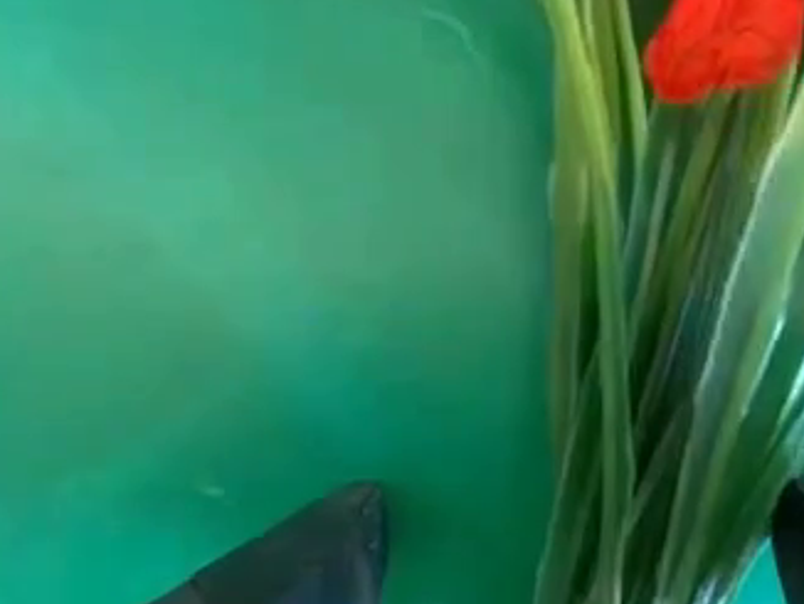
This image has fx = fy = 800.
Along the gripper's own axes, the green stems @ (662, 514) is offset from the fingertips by 1.0cm to the right, 0.5cm up and 0.6cm back.
